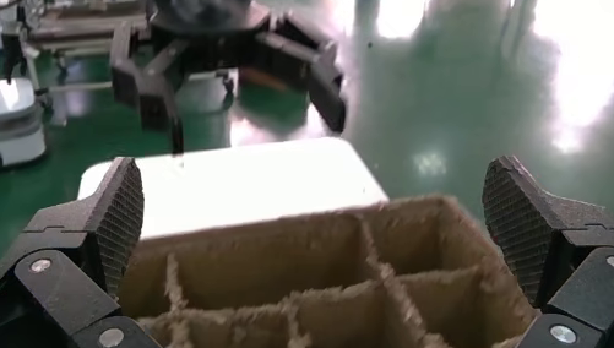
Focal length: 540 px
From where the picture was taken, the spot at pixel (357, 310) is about 47.7cm away.
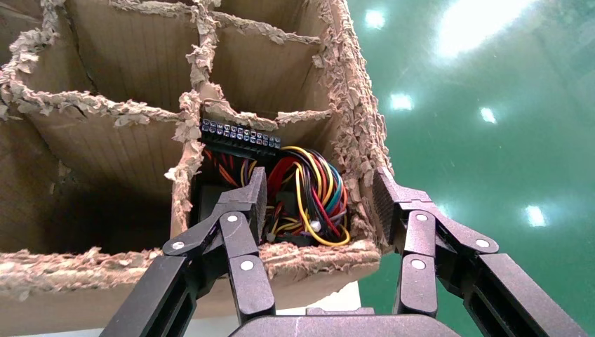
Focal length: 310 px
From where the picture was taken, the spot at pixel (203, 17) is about 20.5cm away.
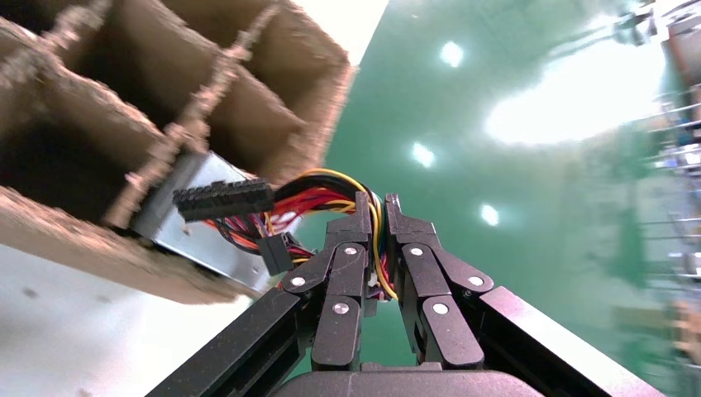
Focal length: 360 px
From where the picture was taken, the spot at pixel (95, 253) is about 21.8cm away.
